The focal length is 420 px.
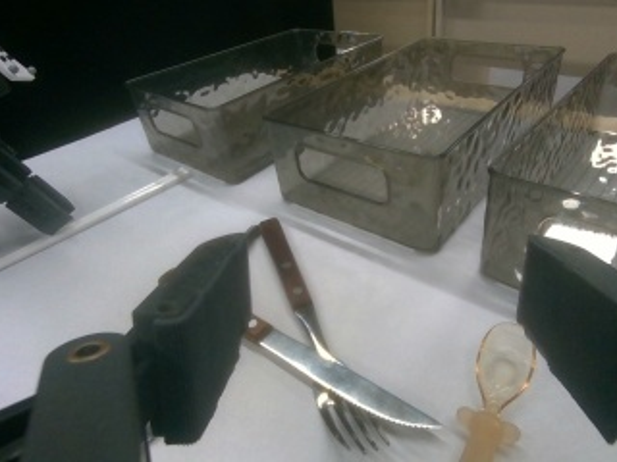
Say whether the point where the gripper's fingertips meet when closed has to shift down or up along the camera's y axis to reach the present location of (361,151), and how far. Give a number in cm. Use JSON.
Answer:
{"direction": "up", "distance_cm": 5.9}

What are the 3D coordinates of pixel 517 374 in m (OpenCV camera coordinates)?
(0.107, 0.074, 0.205)

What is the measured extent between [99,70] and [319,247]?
0.484m

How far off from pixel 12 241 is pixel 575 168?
489mm

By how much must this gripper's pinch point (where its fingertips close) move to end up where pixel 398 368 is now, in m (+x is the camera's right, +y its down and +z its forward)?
(0.029, 0.067, 0.109)

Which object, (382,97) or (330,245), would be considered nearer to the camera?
(330,245)

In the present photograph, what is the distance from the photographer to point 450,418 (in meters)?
0.194

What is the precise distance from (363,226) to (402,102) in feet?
0.729

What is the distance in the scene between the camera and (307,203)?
34.8 cm

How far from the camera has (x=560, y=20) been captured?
0.715m

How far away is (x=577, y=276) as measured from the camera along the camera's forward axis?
78mm

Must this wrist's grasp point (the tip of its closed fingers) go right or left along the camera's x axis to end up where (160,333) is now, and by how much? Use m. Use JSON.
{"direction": "left", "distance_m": 0.041}

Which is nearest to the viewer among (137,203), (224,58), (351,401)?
(351,401)

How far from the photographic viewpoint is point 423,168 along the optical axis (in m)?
0.247

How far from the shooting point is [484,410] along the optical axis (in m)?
0.186

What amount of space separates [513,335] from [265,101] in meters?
0.291

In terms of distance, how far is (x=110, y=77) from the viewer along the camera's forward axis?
62.4 cm

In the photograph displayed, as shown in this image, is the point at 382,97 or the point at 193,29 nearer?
the point at 382,97

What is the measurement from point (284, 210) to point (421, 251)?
4.88 inches

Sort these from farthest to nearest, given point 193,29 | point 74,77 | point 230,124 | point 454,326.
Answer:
point 193,29, point 74,77, point 230,124, point 454,326

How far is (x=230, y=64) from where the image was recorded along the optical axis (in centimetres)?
53.0

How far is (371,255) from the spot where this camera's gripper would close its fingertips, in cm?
18.7

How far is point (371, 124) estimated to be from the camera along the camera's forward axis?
0.440m

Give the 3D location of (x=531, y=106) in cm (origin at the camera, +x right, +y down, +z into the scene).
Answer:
(19.6, -11.0, 35.1)

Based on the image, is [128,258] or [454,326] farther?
[128,258]

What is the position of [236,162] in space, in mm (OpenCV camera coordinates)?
(-66, -63, 396)

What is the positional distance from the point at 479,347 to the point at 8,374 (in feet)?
0.888
